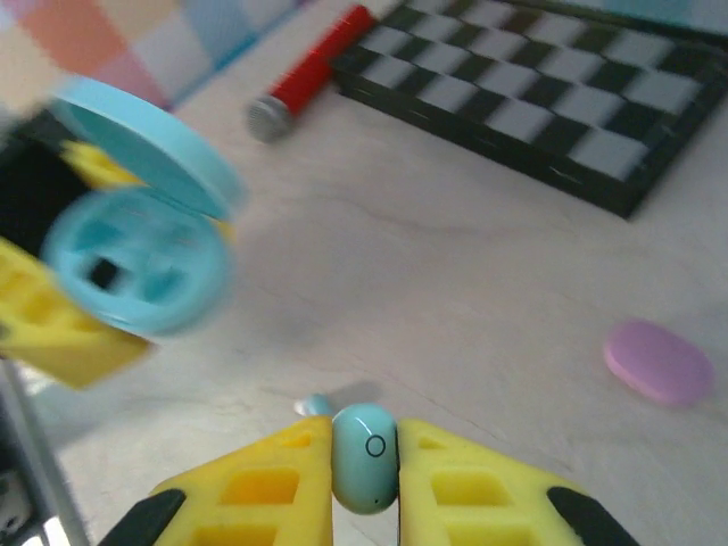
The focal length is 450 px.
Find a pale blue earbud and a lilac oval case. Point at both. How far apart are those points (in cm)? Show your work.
Pale blue earbud: pixel (364, 457), depth ~ 8.4 cm
Lilac oval case: pixel (658, 362), depth ~ 27.8 cm
Difference in the image plane ~ 18.8 cm
Depth difference = 27.8 - 8.4 = 19.4 cm
Distance = sqrt(difference in the image plane**2 + depth difference**2) = sqrt(18.8**2 + 19.4**2) = 27.0 cm
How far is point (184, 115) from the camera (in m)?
0.609
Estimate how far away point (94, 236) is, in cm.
13.9
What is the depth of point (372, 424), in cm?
8.8
